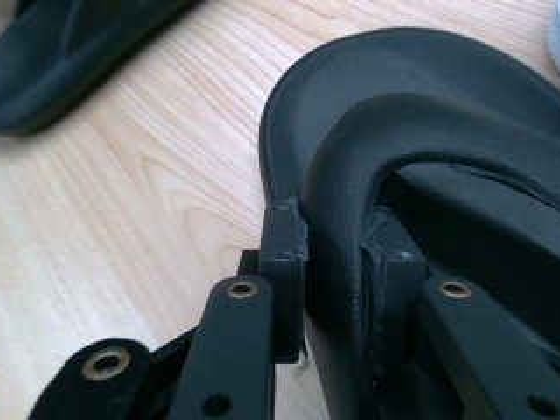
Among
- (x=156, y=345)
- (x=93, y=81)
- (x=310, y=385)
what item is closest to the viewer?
(x=310, y=385)

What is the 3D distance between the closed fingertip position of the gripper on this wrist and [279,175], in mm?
37

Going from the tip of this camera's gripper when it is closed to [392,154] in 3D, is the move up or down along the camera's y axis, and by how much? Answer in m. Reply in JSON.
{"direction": "up", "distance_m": 0.019}

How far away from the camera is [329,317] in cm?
8.2

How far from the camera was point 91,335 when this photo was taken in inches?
6.88

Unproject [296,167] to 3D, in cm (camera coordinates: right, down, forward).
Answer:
(0.6, -1.6, 14.0)

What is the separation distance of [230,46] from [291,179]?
127 millimetres

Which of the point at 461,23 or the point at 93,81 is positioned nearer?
the point at 461,23

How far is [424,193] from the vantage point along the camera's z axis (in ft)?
0.35

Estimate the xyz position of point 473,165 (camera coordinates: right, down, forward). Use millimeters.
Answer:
(45, -10, 86)

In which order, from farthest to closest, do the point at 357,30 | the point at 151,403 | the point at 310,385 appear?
the point at 357,30, the point at 310,385, the point at 151,403

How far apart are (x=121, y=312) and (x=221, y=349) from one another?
0.14 m

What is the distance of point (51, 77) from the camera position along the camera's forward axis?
0.23 m

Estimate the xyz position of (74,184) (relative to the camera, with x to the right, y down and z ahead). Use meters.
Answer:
(-0.116, -0.014, 0.219)

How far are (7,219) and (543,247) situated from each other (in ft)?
0.85

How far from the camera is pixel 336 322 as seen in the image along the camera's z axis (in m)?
0.08

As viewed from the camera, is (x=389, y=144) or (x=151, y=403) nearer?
(x=151, y=403)

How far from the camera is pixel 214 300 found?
0.221 feet

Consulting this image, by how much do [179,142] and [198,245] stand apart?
6.3 centimetres

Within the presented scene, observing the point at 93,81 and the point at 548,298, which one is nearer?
the point at 548,298

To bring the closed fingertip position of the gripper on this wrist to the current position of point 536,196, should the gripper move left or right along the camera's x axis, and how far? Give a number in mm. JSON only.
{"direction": "right", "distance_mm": 47}

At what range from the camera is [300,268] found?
0.246ft

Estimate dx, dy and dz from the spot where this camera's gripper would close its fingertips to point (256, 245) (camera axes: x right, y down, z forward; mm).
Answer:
(-23, 9, 52)

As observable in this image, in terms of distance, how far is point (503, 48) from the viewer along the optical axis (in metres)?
0.17

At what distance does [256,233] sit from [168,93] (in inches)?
4.39

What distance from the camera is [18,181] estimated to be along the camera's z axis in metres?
0.24
